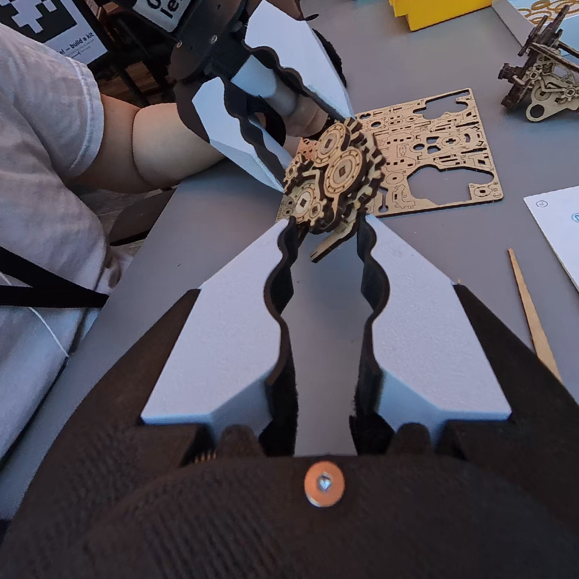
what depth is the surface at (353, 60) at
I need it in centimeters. 44 centimeters
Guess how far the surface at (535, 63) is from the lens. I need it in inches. 9 inches
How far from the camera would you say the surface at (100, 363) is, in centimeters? 29 centimeters
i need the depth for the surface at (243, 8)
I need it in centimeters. 18 centimeters
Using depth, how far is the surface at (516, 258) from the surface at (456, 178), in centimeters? 9 centimeters
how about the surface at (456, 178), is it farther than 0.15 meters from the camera yes
